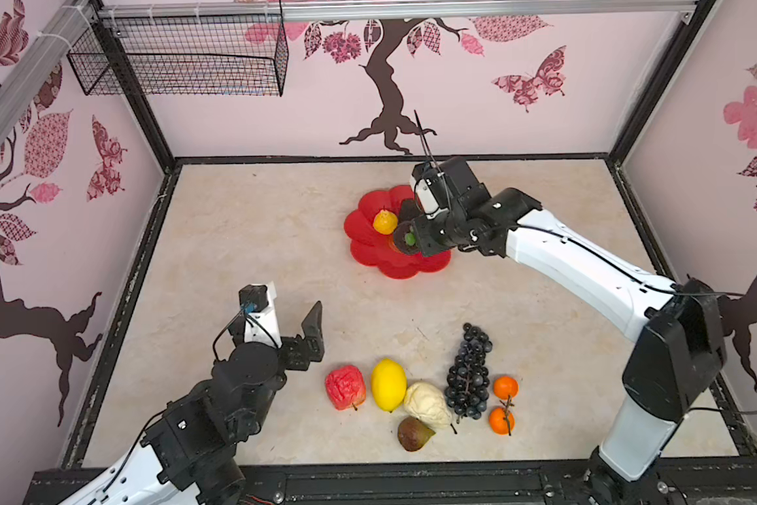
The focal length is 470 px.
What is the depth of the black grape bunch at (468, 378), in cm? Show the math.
Endpoints: (466, 415), (470, 341)
True size ≈ 12.6 cm
Size in the image = √((470 - 466)² + (415 - 341)²) = 74 px
Distance from the camera = focal length × true size / size in the image = 470 × 12.6 / 74 = 80.0 cm
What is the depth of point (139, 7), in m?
0.93
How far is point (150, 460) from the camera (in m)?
0.52
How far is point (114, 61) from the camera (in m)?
0.98
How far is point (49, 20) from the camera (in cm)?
83.1
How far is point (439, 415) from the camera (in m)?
0.79
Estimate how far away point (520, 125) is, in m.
1.22
